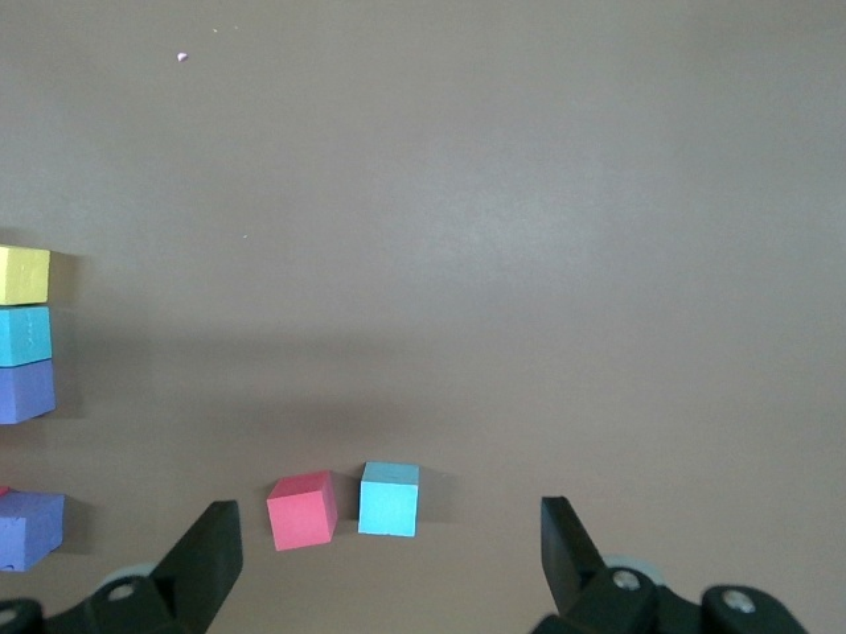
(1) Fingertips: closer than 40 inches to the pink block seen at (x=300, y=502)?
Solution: yes
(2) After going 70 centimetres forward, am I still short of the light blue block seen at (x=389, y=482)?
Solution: no
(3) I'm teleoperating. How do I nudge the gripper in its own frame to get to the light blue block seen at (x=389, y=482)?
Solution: 25 millimetres to the left; 161 millimetres down; 372 millimetres forward
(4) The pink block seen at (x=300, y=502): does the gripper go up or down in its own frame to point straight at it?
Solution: down
